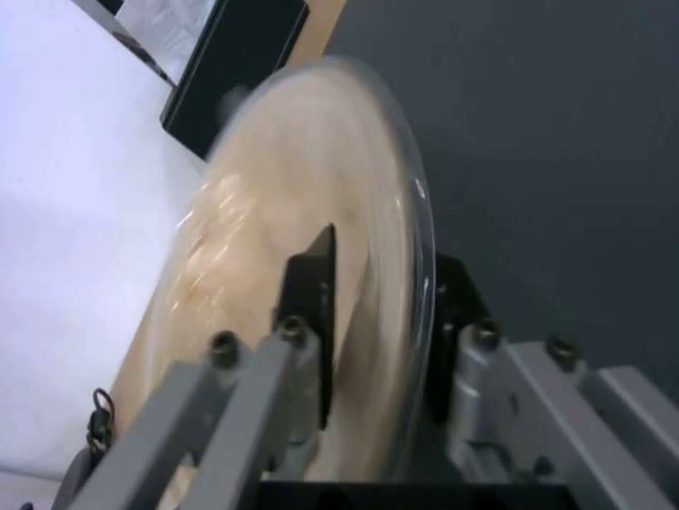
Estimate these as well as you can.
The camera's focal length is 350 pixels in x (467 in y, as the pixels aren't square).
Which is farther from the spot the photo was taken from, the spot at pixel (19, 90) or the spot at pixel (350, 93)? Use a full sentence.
Out of the spot at pixel (19, 90) and the spot at pixel (350, 93), the one further from the camera is the spot at pixel (19, 90).
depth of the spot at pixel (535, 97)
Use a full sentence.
Relative to the camera, the spot at pixel (535, 97) sits at a depth of 0.152 metres.
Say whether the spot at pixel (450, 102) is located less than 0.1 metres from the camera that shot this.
no
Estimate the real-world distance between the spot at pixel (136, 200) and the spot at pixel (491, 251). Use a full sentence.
A straight line from the spot at pixel (136, 200) to the spot at pixel (491, 251) would be 0.567 metres long.
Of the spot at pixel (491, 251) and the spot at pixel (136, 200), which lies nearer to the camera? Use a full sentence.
When the spot at pixel (491, 251) and the spot at pixel (136, 200) are compared by distance to the camera, the closer is the spot at pixel (491, 251).
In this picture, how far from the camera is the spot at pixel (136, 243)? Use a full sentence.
The distance from the camera to the spot at pixel (136, 243) is 0.566 metres.
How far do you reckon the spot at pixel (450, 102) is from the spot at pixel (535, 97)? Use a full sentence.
Taking depth into account, the spot at pixel (450, 102) and the spot at pixel (535, 97) are 0.048 metres apart.
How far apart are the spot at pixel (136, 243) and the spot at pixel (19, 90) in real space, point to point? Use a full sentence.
The estimated distance from the spot at pixel (19, 90) to the spot at pixel (136, 243) is 0.208 metres.
